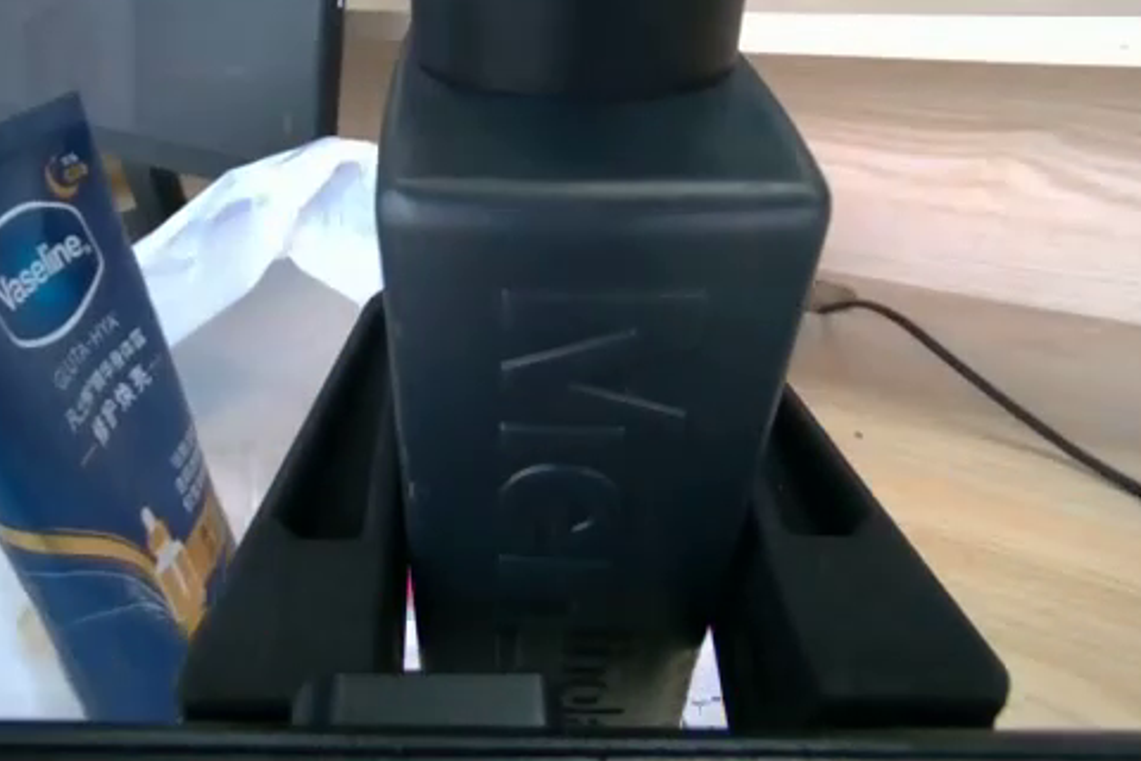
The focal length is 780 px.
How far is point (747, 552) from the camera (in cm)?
8.1
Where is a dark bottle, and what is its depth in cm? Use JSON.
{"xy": [604, 200], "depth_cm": 5.6}
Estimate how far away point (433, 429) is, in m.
0.069
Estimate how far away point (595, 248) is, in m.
0.057
